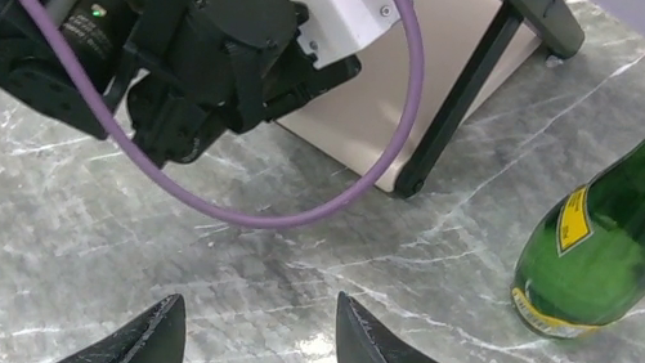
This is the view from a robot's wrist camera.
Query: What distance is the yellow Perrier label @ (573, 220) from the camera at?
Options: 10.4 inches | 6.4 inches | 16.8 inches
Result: 10.4 inches
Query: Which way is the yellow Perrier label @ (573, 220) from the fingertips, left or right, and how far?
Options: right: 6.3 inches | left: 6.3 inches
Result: right: 6.3 inches
